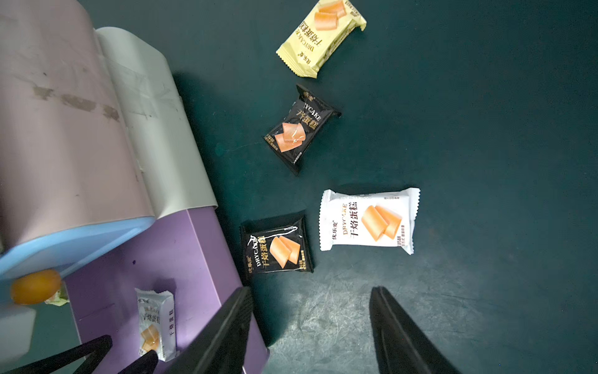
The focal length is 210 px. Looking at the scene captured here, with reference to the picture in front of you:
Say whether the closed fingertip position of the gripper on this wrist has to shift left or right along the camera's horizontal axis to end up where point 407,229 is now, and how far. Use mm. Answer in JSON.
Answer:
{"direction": "right", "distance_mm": 90}

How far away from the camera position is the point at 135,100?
7.41 inches

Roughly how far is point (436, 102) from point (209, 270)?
254 mm

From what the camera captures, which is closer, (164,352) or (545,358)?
(545,358)

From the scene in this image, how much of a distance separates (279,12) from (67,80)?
0.668ft

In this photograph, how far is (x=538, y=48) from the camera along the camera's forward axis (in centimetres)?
17.2

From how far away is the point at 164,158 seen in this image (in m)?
0.19

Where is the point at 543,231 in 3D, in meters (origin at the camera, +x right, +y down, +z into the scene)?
(0.195, 0.034, 0.167)

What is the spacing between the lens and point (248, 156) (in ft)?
0.80

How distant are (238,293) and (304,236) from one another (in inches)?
5.07

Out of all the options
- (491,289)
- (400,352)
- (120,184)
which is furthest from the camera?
(491,289)

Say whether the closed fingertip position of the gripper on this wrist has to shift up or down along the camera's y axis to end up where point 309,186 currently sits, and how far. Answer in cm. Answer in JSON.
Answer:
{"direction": "up", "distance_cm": 5.0}

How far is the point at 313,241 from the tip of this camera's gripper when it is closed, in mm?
125

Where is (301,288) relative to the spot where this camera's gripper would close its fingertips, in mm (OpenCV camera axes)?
(-3, 50, 126)

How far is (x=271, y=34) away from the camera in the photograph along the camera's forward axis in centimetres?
24.2

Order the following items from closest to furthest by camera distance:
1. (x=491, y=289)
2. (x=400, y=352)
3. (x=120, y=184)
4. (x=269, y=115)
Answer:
(x=400, y=352), (x=120, y=184), (x=491, y=289), (x=269, y=115)

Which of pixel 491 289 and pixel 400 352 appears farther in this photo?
pixel 491 289

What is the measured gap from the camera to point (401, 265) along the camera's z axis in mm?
195

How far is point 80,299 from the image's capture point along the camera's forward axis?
25.0 cm

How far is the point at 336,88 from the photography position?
217 millimetres

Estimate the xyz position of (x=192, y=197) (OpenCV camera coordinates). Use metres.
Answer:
(-0.102, 0.010, 0.197)

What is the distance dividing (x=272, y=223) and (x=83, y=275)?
248 mm

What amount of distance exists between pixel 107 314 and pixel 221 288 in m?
0.19

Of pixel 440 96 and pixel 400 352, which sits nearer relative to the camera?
pixel 400 352

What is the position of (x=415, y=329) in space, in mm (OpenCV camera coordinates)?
(38, 45, 70)

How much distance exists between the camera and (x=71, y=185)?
0.414ft

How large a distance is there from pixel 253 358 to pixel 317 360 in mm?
65
